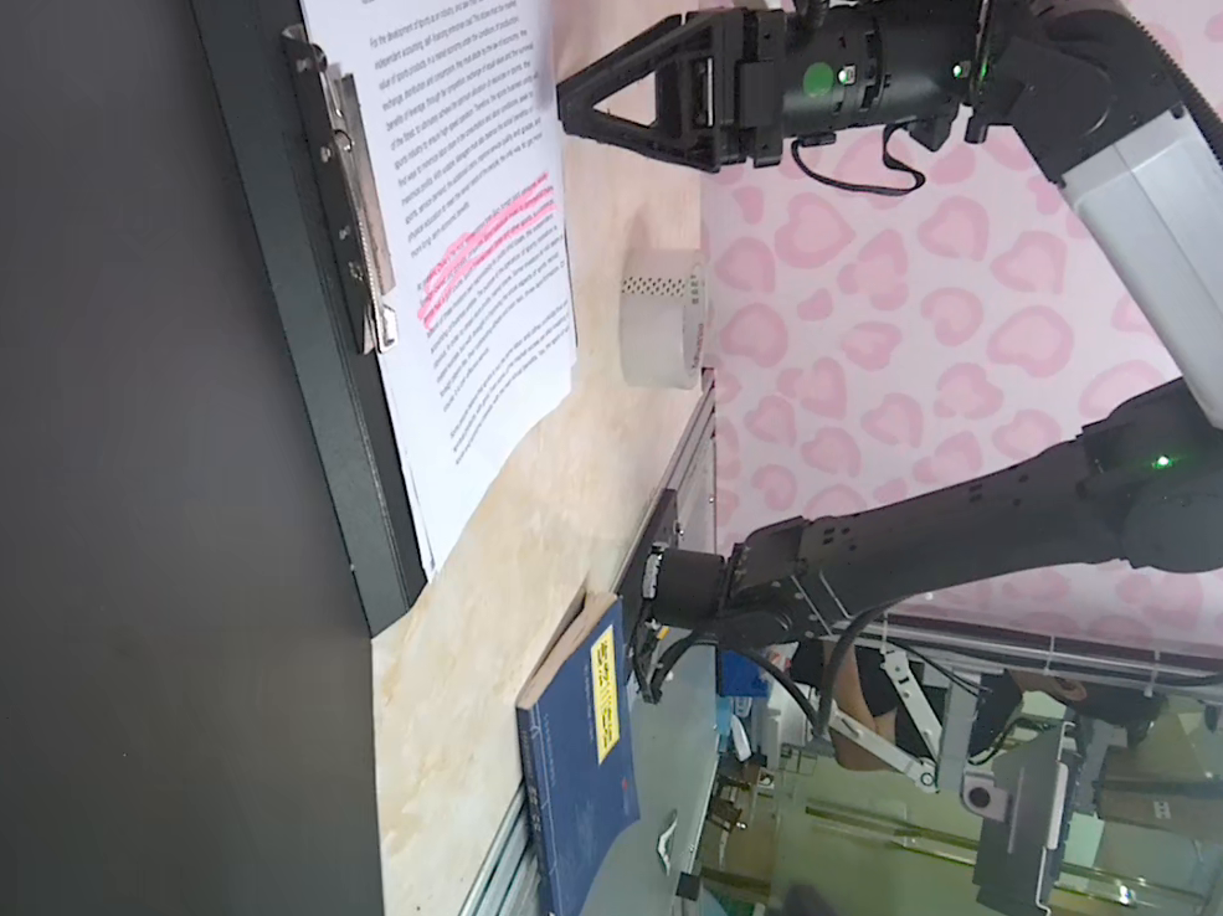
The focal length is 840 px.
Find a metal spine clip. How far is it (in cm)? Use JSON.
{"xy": [320, 87], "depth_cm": 24.5}
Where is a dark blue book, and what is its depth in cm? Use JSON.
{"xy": [577, 701], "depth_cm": 53.8}
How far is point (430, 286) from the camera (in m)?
0.337
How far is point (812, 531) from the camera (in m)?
0.630
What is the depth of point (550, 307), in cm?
45.5
